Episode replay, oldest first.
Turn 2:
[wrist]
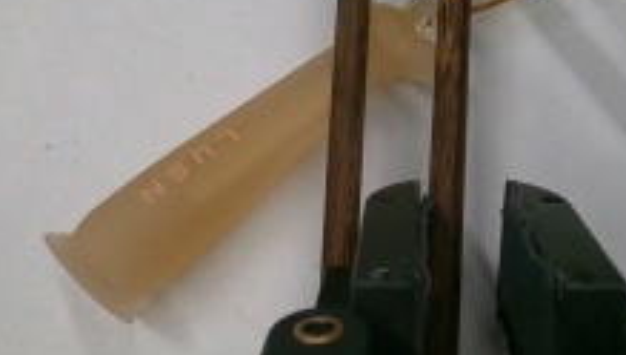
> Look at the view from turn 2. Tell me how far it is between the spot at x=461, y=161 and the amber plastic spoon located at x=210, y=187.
~46 mm
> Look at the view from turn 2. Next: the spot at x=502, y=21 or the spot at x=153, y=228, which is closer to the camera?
The spot at x=153, y=228
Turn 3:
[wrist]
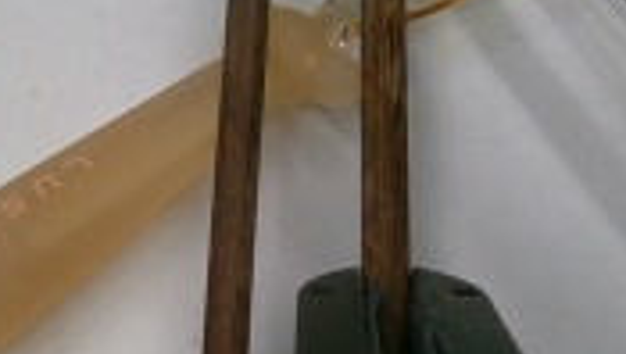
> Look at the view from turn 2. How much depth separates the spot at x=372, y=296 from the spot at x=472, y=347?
~36 mm
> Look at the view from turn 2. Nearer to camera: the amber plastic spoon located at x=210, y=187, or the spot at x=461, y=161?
The spot at x=461, y=161
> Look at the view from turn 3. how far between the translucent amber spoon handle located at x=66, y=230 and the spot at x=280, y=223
~33 mm
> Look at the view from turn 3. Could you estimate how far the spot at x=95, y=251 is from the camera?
~109 mm
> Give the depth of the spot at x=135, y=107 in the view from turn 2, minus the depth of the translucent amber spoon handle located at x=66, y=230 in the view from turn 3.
33 mm
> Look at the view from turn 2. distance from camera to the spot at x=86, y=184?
~133 mm
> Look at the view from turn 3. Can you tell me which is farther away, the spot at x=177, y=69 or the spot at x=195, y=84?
The spot at x=177, y=69
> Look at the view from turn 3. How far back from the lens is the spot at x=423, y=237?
~120 mm
